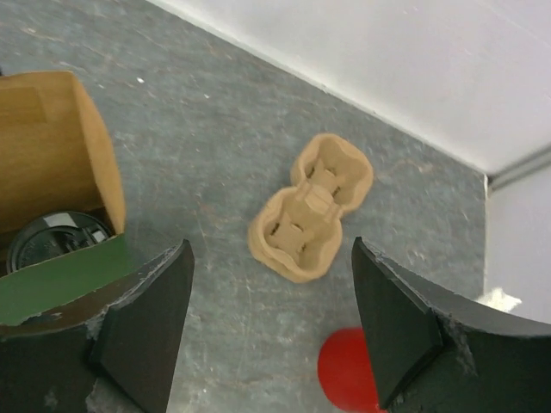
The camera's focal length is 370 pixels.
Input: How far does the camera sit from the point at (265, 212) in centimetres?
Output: Estimated at 45.3 centimetres.
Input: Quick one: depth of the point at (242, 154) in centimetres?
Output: Around 55.9 centimetres.
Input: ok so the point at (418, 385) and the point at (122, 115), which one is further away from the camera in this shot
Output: Farther: the point at (122, 115)
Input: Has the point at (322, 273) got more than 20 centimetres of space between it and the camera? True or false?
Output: True
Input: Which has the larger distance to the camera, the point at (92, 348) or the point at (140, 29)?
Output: The point at (140, 29), it's more distant.
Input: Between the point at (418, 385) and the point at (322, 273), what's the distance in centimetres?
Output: Somewhere around 37.2 centimetres.
